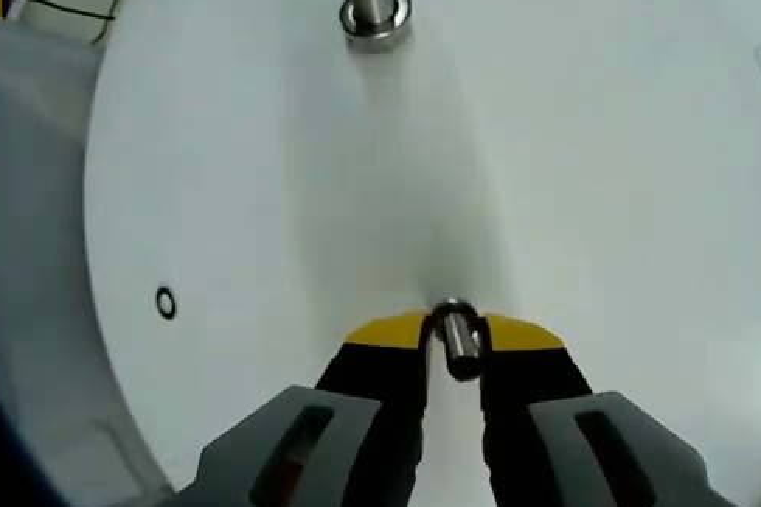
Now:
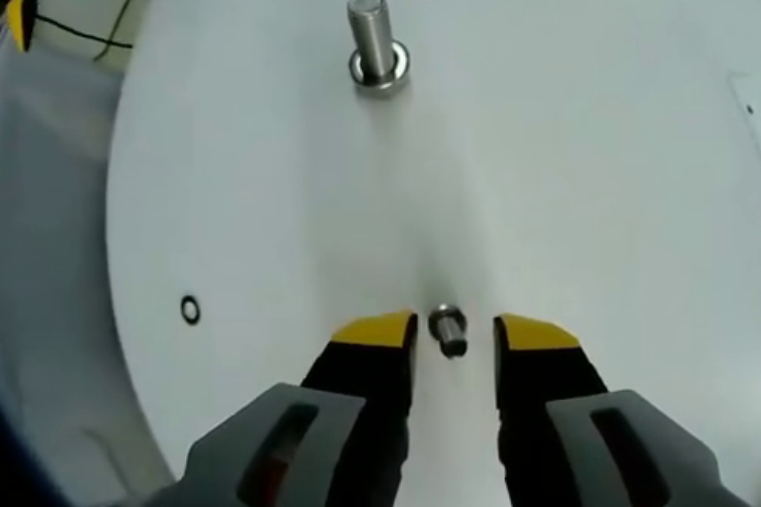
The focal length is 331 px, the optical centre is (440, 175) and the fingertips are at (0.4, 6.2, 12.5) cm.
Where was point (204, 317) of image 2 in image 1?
[180, 311]
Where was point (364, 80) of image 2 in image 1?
[357, 29]
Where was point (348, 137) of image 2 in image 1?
[341, 101]
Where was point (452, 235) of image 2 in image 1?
[461, 214]
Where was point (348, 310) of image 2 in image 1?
[345, 304]
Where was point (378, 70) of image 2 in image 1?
[374, 17]
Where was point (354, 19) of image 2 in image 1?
out of view
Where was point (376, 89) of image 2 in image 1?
[372, 40]
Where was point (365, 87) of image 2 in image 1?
[359, 39]
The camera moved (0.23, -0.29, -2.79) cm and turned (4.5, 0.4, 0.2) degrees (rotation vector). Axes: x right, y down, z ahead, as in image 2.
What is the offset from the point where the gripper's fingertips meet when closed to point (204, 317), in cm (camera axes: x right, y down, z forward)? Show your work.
In image 1: (180, 311)
Lens distortion: too large to triangulate
Estimated depth: about 14.9 cm
Right of the camera: about -14.4 cm
Down from the camera: about 8.6 cm
From the fingertips = (right, down, depth) - fingertips = (-14.4, 8.6, 14.9) - (0.4, 6.2, 12.5) = (-14.8, 2.4, 2.4) cm
Is that point where the fingertips would close? no
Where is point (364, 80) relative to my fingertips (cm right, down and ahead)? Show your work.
In image 1: (357, 29)
Lens distortion: too large to triangulate
Estimated depth: about 17.9 cm
Right of the camera: about -4.3 cm
Down from the camera: about -5.4 cm
From the fingertips = (right, down, depth) - fingertips = (-4.3, -5.4, 17.9) - (0.4, 6.2, 12.5) = (-4.7, -11.6, 5.4) cm
Is that point where the fingertips would close? no
